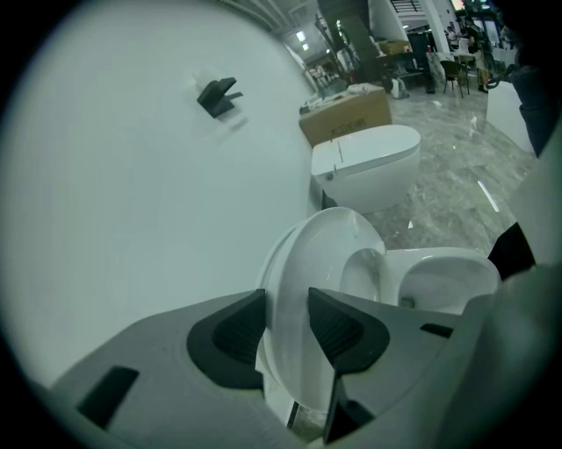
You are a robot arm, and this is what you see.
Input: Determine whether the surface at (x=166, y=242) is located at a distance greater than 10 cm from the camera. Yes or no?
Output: Yes.
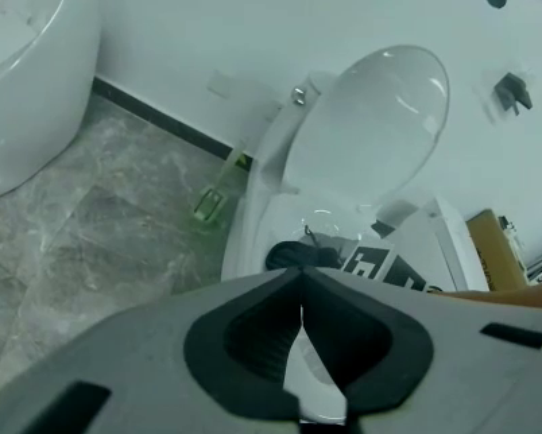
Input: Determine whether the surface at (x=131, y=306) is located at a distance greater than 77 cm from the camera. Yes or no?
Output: No.
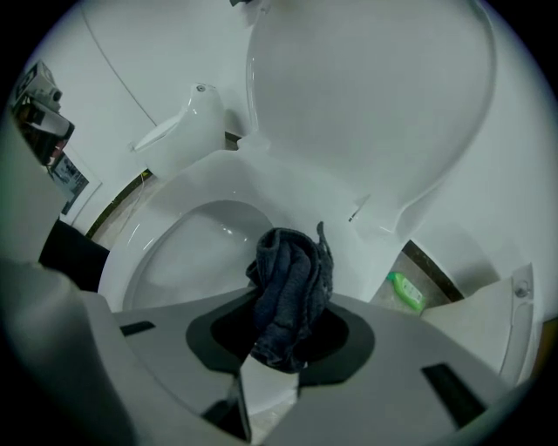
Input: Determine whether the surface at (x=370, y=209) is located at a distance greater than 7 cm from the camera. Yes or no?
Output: Yes.
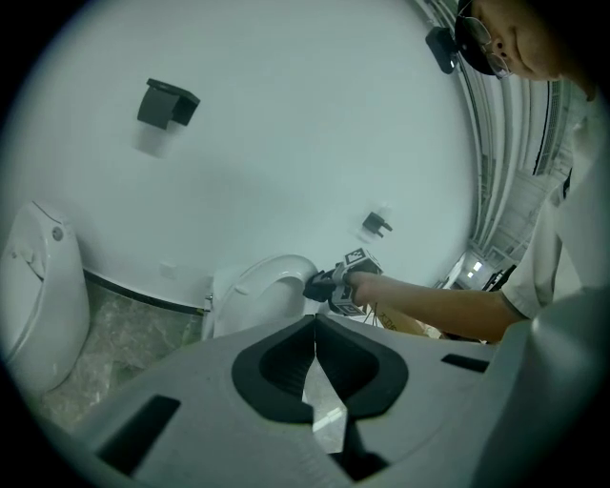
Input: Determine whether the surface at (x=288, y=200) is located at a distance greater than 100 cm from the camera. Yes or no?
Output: No.
